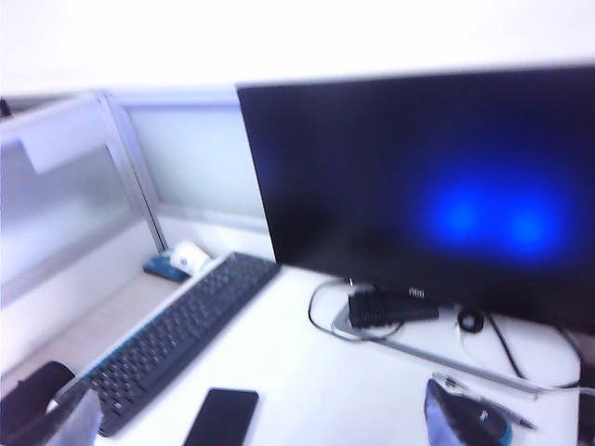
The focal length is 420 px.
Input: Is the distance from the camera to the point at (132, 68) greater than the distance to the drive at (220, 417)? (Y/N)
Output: Y
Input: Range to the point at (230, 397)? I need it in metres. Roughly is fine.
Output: About 0.63 metres
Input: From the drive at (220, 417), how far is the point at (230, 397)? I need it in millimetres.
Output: About 35 millimetres
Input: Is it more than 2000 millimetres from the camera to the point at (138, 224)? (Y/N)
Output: N
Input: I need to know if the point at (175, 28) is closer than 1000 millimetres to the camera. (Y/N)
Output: Y
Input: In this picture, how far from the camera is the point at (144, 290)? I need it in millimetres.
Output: About 1029 millimetres
